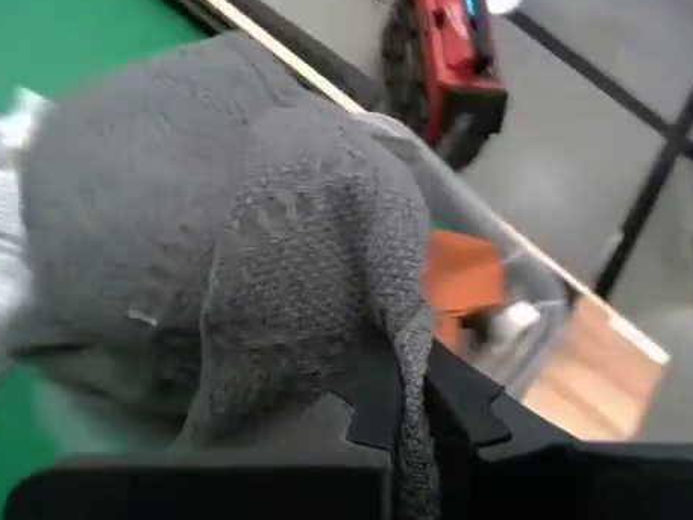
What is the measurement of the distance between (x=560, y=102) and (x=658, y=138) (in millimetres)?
390

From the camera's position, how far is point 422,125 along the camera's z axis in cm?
119.5

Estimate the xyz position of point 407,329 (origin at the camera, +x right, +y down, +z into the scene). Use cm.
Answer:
(1.2, 1.4, 9.7)

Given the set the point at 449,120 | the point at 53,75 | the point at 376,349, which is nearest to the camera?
the point at 376,349

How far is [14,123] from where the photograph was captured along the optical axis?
0.399m

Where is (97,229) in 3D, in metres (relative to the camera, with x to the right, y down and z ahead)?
(-0.070, -0.009, 0.138)

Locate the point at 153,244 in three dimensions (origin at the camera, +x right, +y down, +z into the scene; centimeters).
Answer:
(-5.2, -0.4, 13.3)

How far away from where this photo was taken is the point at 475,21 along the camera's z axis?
1134 mm

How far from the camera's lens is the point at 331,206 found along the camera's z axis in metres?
0.114

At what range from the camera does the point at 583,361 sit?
1.401 feet

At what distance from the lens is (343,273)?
113 mm

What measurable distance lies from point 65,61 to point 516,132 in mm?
1398

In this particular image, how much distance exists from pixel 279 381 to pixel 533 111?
1.703 meters

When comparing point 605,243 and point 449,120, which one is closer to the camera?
point 449,120

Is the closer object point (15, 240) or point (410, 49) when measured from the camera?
point (15, 240)

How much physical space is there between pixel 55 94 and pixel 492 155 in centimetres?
131.0

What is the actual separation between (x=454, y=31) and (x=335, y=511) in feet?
4.190

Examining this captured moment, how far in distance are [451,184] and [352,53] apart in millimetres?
1429

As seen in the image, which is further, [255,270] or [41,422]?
[41,422]

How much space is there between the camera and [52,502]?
3.5 cm

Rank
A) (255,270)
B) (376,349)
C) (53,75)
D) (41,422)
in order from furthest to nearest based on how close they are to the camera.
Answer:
(53,75) > (41,422) > (255,270) > (376,349)

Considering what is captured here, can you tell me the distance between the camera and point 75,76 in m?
0.441

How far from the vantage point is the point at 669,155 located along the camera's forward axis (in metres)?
1.683
